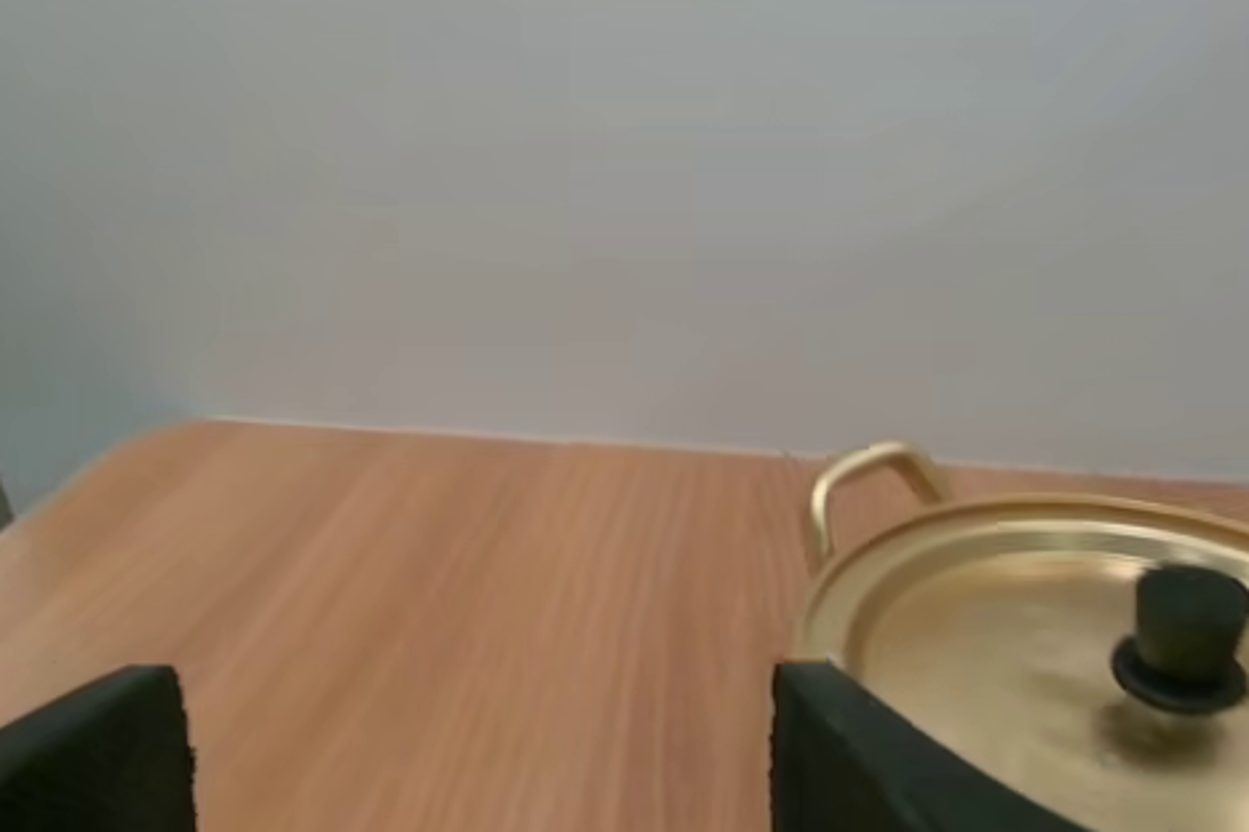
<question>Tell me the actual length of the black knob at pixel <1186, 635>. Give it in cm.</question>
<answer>3.2 cm.</answer>
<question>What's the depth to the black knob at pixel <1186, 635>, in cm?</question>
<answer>21.8 cm.</answer>
